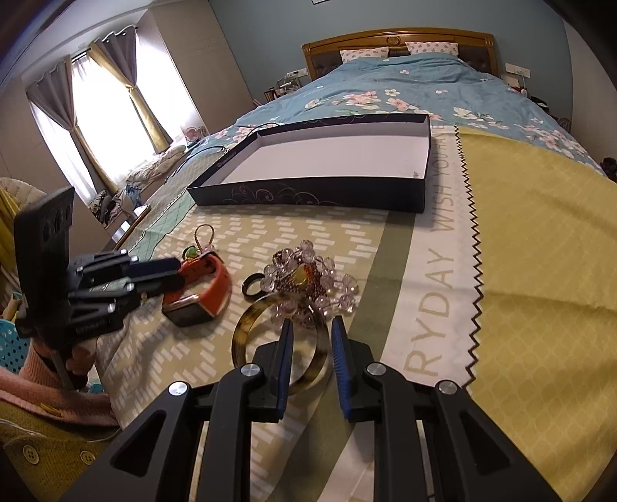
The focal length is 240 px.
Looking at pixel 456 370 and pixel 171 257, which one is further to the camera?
pixel 171 257

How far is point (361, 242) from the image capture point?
0.566 ft

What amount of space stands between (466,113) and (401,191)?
29.14 inches

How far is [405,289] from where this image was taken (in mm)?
137

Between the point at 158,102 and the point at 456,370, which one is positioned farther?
the point at 158,102

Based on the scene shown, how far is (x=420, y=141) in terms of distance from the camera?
0.830 feet

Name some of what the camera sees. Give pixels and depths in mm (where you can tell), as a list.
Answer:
- tortoiseshell bangle [247, 324]
- orange watch [220, 278]: 172 mm
- empty dark blue box [309, 197]: 214 mm
- small black ring [253, 288]

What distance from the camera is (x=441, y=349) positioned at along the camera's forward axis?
4.16 inches

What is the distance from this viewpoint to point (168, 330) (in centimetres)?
17.3

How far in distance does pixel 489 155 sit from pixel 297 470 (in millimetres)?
338

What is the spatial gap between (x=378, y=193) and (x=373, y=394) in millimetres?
152

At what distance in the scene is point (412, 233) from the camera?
0.16m

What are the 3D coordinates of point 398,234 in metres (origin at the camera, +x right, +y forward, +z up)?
(0.066, 0.167, 0.025)

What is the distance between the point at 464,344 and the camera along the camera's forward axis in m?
0.10

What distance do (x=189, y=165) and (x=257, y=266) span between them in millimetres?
478

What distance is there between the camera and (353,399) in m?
0.07

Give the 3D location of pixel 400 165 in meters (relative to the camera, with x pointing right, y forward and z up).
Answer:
(0.098, 0.226, 0.110)

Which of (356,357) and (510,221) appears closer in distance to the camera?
(356,357)
